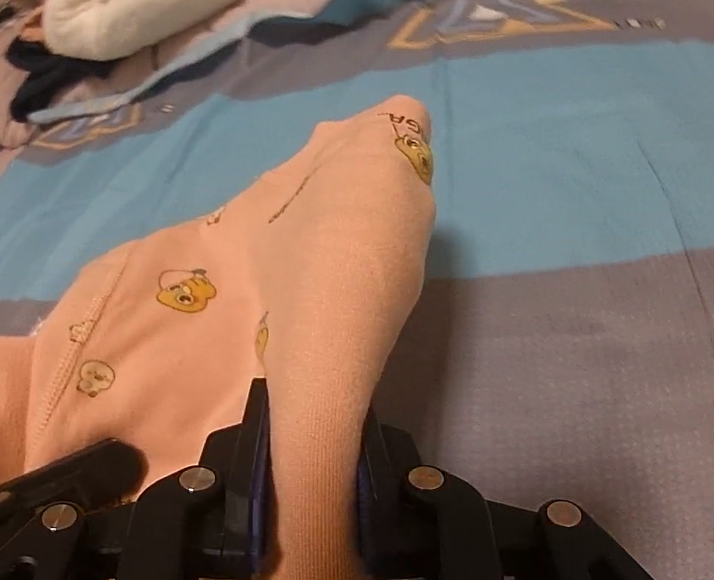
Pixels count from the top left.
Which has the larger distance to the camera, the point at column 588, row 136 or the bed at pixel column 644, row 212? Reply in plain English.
My answer is the point at column 588, row 136.
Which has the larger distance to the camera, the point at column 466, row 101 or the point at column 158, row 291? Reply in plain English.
My answer is the point at column 466, row 101.
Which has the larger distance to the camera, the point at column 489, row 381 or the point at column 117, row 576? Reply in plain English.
My answer is the point at column 489, row 381.
